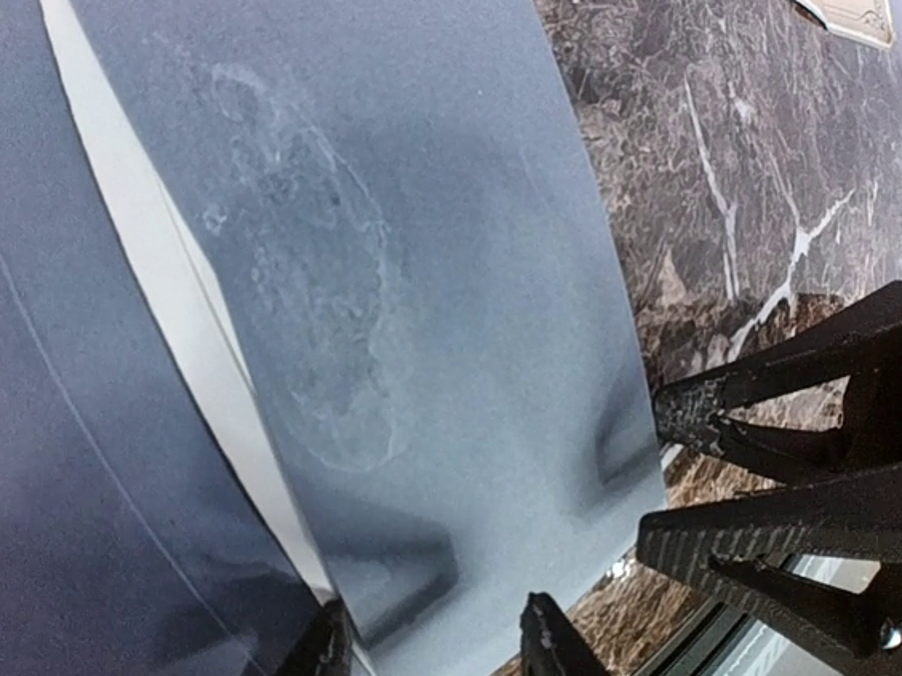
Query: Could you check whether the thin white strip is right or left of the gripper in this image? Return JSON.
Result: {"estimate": "left"}
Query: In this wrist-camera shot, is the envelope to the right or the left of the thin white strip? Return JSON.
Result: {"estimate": "right"}
